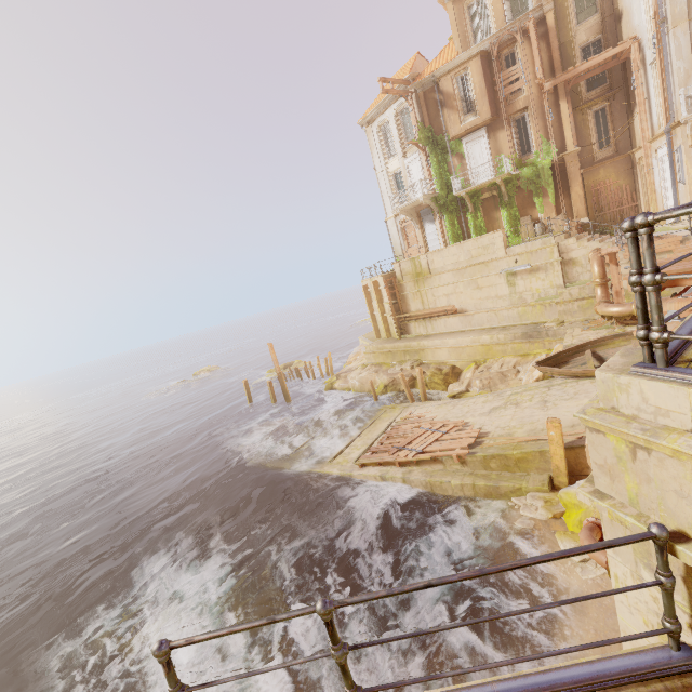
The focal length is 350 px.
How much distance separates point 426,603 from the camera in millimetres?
9102

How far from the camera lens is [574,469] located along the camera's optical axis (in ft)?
33.7

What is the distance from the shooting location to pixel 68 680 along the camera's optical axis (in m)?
9.79

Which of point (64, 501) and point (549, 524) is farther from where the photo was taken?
point (64, 501)

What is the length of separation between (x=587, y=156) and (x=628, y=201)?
4071mm

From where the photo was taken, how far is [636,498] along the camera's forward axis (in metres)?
2.43

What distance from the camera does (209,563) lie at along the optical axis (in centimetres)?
1327

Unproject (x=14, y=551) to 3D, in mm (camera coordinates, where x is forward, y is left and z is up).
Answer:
(18797, 18004, -11190)

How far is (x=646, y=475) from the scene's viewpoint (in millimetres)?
2305

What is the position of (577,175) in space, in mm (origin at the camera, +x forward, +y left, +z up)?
(21406, -14349, 10536)

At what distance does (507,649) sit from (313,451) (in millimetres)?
12381

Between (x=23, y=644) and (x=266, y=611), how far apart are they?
9.62 meters

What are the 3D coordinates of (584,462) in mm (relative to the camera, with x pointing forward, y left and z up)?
(10039, -6918, -3372)

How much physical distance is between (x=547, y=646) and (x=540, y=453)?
4984mm

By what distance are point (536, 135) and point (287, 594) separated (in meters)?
27.7

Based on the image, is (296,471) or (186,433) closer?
(296,471)

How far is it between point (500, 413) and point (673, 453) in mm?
13249

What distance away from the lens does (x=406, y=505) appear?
1315cm

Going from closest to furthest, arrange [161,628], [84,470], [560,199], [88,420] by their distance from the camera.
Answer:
[161,628]
[560,199]
[84,470]
[88,420]

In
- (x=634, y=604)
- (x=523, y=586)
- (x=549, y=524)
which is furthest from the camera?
(x=549, y=524)

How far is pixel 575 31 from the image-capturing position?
69.4 ft

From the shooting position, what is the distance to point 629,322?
14312mm

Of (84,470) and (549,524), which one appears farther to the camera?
(84,470)
